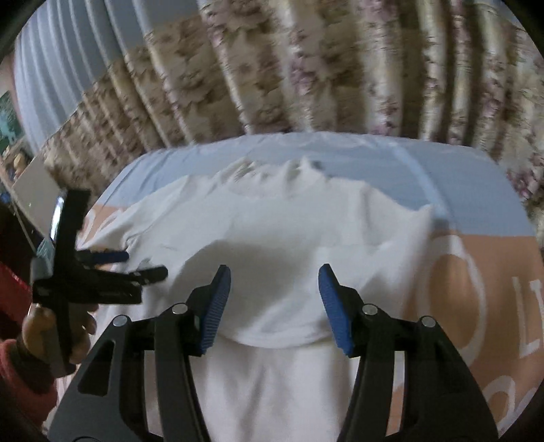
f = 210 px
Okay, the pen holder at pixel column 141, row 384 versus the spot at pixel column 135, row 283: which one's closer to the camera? Not visible
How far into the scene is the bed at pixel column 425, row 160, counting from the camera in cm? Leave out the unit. 27.4
